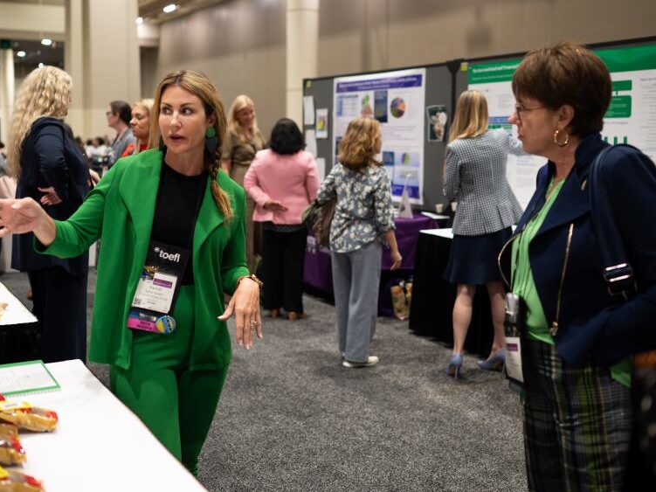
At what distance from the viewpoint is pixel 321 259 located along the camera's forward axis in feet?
20.2

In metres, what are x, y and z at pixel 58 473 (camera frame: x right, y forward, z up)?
(-0.47, 1.33, -0.40)

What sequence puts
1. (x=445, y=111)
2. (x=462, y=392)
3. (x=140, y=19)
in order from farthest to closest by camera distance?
(x=140, y=19) → (x=445, y=111) → (x=462, y=392)

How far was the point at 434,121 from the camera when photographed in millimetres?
5591

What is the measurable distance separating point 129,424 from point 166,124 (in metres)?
0.77

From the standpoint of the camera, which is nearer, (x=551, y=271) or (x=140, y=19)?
(x=551, y=271)

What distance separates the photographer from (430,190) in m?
5.70

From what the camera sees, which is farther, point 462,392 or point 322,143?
point 322,143

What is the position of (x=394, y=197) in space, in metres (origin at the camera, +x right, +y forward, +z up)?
(0.51, 5.99, 0.37)

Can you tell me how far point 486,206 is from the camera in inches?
165

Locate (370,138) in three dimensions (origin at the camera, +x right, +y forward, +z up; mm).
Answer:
(237, 4283, 596)

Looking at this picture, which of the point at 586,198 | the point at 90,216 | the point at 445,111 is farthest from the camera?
the point at 445,111

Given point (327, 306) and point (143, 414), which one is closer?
point (143, 414)

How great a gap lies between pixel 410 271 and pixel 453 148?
1.66 metres

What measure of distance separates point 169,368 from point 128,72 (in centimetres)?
925

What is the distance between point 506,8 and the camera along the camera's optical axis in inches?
299

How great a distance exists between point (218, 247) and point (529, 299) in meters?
0.78

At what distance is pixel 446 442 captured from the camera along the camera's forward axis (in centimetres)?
331

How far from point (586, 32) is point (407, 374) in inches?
157

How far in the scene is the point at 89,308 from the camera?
5.97 metres

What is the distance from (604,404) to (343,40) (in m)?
9.31

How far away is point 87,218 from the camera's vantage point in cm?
193

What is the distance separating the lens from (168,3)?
15.0 meters
